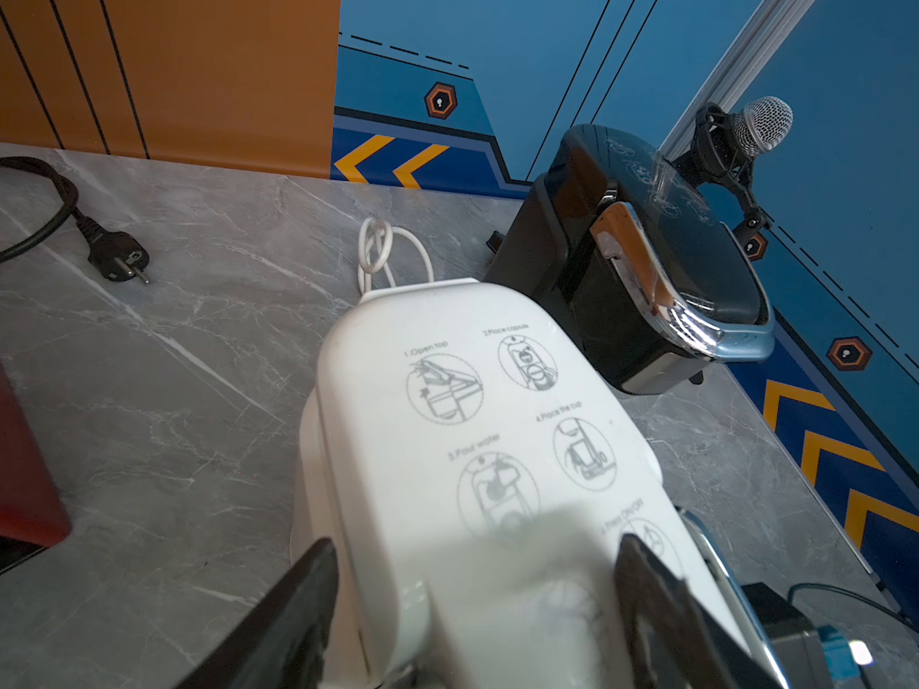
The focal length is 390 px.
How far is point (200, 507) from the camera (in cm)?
27.2
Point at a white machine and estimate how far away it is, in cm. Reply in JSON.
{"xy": [477, 477], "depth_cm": 10.0}
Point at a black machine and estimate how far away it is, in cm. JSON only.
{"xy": [618, 250], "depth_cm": 23.3}
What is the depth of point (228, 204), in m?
0.430
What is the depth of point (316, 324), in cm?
38.4
